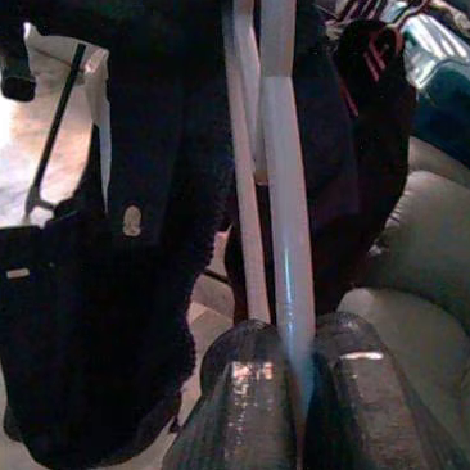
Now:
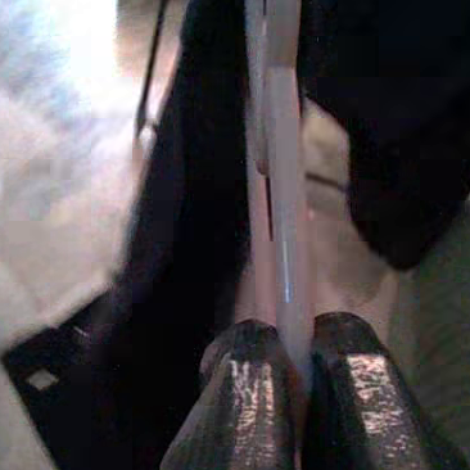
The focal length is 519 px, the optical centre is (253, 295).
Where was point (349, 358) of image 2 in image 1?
on the gripper
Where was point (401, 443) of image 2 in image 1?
on the gripper
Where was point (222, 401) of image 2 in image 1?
on the gripper
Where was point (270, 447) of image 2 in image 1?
on the gripper
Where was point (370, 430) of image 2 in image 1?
on the gripper
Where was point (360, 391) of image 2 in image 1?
on the gripper
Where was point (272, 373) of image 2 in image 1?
on the gripper
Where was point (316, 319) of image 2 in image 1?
on the gripper
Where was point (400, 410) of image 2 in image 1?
on the gripper
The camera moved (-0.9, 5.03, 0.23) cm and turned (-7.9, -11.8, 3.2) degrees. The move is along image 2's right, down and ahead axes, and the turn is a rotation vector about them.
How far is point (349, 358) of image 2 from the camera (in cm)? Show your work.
Match in image 1: it moves with the camera, so can't triangulate
Estimated depth: about 7.2 cm
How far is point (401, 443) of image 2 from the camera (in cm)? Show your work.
Match in image 1: it moves with the camera, so can't triangulate
Estimated depth: about 6.0 cm
